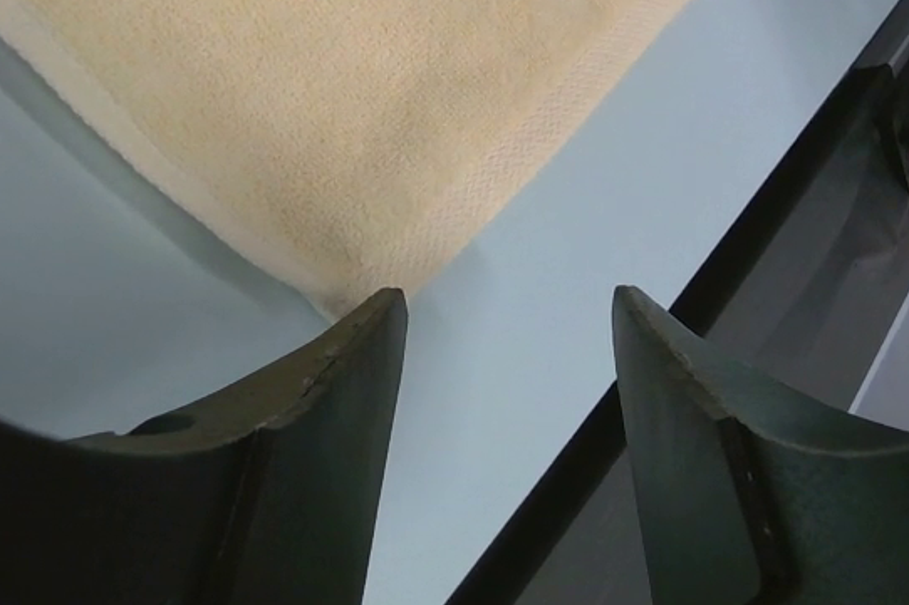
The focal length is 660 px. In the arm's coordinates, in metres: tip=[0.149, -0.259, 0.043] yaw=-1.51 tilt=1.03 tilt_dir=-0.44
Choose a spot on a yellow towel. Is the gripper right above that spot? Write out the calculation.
Yellow towel: pixel (337, 29)
Going straight down, the gripper lands at: (425, 280)
Error right in the image ≈ -0.024 m
Error up in the image ≈ 0.063 m
Image right, in the arm's axes = (cos(yaw), sin(yaw)) = (cos(-1.51), sin(-1.51)) = (0.061, -0.998)
Image up, in the arm's axes = (-sin(yaw), cos(yaw)) = (0.998, 0.061)
Move = error right · image right + error up · image up = -0.024 · (0.061, -0.998) + 0.063 · (0.998, 0.061) = (0.061, 0.028) m
Target = tip + move = (0.149, -0.259) + (0.061, 0.028) = (0.210, -0.231) m
Distance to move = √(0.061² + 0.028²) = 0.067 m
Lined up (within 0.02 m)? 0.067 ≥ 0.02, so no
